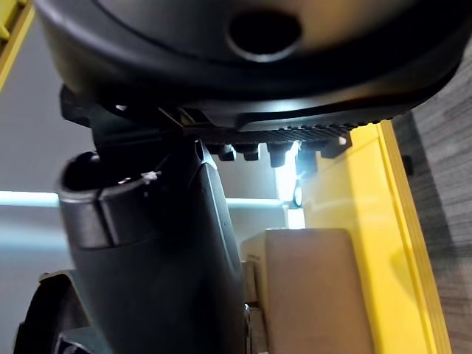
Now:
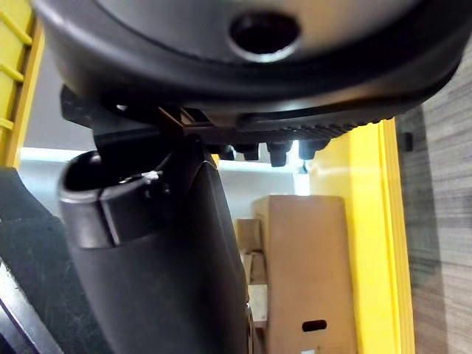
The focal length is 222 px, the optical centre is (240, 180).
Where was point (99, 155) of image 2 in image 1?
on the gripper
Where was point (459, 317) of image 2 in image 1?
out of view
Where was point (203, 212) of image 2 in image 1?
on the gripper
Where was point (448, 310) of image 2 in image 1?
out of view
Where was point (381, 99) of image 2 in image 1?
on the gripper
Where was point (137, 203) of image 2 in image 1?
on the gripper
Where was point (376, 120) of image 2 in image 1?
on the gripper
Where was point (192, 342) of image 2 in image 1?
on the gripper
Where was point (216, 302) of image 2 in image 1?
on the gripper
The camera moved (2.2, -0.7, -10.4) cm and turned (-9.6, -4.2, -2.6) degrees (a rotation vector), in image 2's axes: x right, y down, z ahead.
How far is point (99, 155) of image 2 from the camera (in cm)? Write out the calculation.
Same point in image 1: it moves with the camera, so can't triangulate
Depth by eye ≈ 6.3 cm
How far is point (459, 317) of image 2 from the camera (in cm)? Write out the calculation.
Same point in image 1: out of view, so can't triangulate
Depth by eye ≈ 62.6 cm
